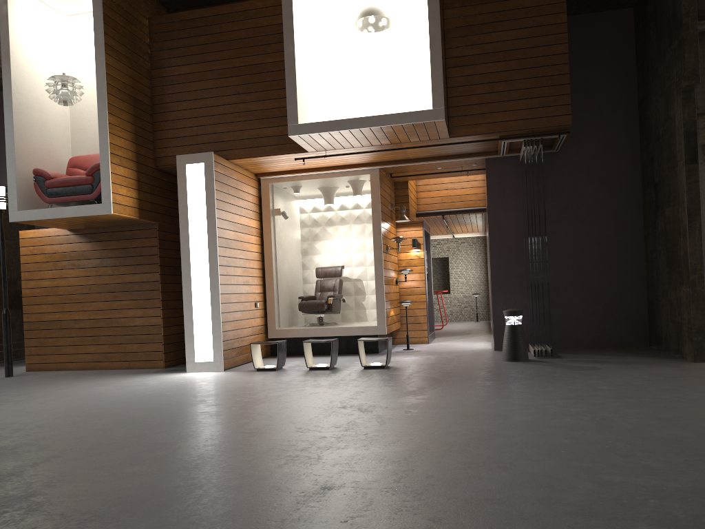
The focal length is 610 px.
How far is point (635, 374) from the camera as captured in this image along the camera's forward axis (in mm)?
6490

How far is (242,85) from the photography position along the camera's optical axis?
29.4ft

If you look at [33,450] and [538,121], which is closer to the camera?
[33,450]

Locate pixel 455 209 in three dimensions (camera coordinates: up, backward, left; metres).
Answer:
(1.74, -12.35, -2.09)

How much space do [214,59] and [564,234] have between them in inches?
232

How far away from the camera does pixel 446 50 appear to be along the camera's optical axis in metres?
8.32

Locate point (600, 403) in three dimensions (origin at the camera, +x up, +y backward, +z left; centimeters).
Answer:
(-89, -502, -204)

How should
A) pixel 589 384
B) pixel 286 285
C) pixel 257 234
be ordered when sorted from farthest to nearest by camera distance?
pixel 286 285 → pixel 257 234 → pixel 589 384

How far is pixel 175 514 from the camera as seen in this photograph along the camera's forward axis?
286 centimetres

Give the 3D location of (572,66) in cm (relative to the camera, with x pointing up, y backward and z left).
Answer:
(349, -931, -336)

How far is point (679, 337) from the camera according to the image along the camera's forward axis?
25.2 ft

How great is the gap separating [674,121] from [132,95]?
7.25 meters

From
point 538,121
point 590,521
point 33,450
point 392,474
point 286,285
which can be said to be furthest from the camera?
point 286,285

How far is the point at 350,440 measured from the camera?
415 cm

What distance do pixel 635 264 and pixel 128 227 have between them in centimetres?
772

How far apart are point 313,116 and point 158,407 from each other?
4.68 meters

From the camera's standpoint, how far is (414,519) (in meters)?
2.66

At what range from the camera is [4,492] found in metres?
3.34

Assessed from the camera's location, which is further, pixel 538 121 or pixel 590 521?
pixel 538 121

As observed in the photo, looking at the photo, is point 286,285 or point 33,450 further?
point 286,285

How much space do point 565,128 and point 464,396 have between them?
14.4 ft

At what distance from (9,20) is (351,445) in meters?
8.09

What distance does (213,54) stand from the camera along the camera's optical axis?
9.05 metres
